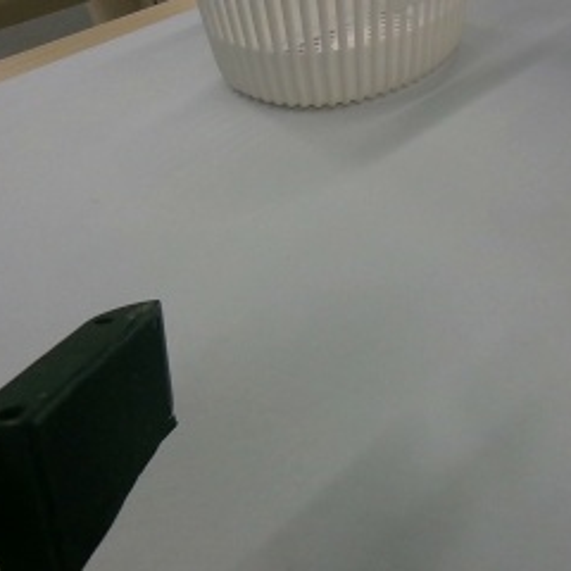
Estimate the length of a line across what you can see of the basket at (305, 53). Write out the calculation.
Physical size ~ 12.5 cm
Edges: (215, 53), (448, 53)
Size in pixels = 448 - 215 = 233 px
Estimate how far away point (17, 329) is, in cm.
18.4
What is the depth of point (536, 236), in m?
0.20
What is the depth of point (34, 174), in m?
0.25
